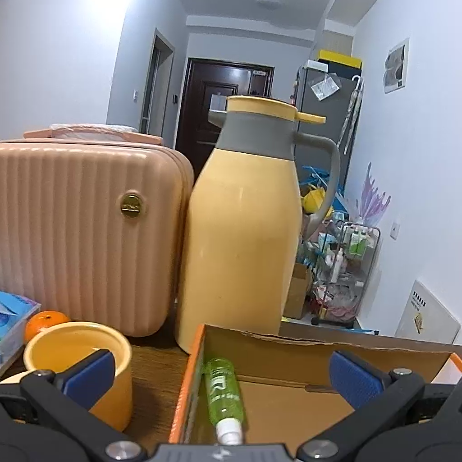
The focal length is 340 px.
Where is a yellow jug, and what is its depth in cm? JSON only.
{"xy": [245, 223], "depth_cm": 35.2}
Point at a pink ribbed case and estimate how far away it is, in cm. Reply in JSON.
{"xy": [52, 235], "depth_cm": 36.0}
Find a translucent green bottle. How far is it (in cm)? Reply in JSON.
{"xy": [220, 380], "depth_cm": 33.1}
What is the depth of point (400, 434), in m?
0.059
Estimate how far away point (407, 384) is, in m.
0.085
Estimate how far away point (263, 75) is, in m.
3.981
